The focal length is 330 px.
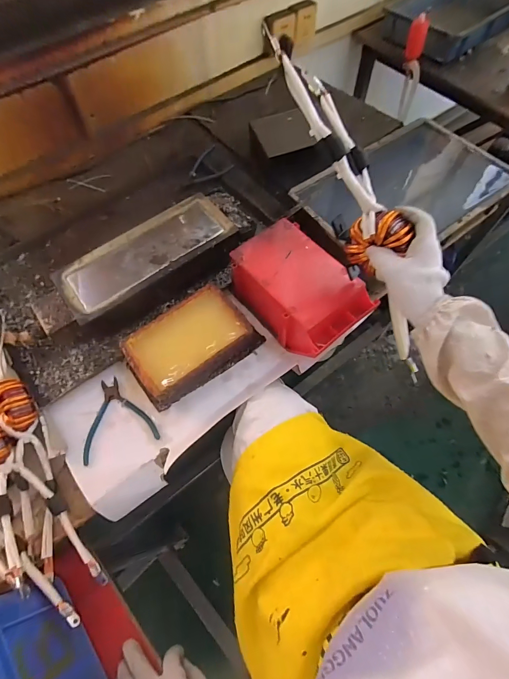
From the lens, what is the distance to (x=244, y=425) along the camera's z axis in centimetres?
54.3

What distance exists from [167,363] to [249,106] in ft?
2.80

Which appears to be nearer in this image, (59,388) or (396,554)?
(396,554)

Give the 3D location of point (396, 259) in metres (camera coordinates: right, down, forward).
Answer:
(0.181, -0.102, 0.422)

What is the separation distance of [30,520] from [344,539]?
497 mm

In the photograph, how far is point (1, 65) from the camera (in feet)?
2.36

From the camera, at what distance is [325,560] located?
16.50 inches

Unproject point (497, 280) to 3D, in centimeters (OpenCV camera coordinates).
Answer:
(113.2, -27.7, 154.2)

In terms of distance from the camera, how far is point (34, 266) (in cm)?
75.4

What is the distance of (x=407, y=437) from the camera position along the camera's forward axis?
4.565 feet

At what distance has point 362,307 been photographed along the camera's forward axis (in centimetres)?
58.2

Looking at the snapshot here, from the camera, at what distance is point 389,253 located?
1.410 feet

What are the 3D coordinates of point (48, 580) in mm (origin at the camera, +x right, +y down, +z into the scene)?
(-317, 371, 510)

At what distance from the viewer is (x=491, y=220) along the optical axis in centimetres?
127.8

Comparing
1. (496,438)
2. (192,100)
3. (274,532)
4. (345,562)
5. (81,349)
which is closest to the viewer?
(496,438)

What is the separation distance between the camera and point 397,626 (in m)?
0.25

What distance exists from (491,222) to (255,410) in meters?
1.34

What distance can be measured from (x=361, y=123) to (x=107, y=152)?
29.55 inches

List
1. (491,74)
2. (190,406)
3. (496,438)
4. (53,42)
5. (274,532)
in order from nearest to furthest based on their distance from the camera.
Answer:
(496,438), (274,532), (190,406), (53,42), (491,74)

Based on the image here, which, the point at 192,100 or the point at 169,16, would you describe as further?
the point at 192,100

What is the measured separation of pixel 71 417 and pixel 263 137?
0.75m

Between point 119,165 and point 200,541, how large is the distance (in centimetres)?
119.4
